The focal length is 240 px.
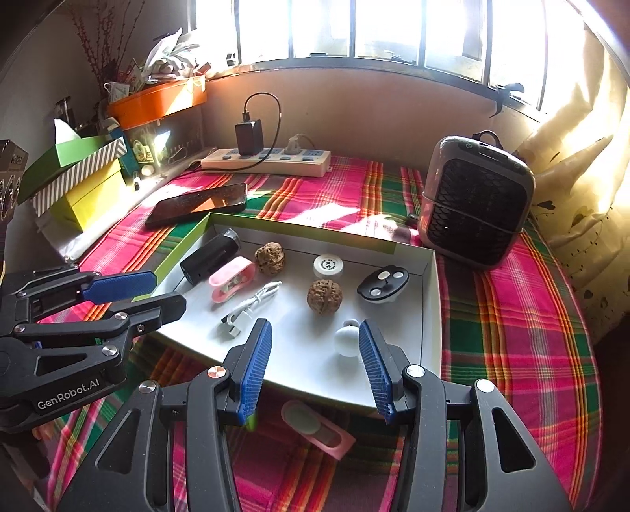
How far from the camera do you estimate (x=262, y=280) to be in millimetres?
225

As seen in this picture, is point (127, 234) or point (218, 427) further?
point (127, 234)

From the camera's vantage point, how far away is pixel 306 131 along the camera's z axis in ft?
1.59

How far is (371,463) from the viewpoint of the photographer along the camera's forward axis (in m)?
0.11

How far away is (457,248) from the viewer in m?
0.23

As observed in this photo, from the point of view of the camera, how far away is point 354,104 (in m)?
0.41

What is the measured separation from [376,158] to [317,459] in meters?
0.51

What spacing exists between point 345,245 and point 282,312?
0.09m

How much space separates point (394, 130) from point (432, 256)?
34.9 centimetres

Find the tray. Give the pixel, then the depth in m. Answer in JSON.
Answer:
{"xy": [431, 315], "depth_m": 0.173}

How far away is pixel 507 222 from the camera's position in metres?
0.18

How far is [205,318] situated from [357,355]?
13.1cm

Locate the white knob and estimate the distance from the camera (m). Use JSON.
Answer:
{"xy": [347, 342], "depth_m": 0.161}

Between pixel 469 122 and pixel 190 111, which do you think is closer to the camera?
pixel 469 122

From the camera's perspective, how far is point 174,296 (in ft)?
0.41

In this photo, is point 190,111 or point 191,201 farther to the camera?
point 190,111

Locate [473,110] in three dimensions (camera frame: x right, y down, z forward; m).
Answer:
(0.308, -0.296, 0.320)

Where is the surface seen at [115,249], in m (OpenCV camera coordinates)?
(-0.291, -0.021, 0.269)

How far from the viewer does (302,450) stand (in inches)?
4.84
